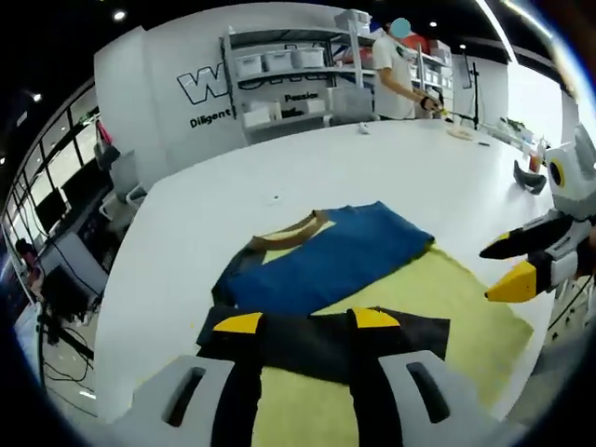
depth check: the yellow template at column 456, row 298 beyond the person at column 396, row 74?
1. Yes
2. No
2
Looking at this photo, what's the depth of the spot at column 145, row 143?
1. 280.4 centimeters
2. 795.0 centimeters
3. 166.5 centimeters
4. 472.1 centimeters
3
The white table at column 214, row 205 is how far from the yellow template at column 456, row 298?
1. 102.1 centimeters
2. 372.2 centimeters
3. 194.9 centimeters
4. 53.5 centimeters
4
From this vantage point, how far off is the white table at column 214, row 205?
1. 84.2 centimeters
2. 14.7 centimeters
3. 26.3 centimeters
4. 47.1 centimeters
4
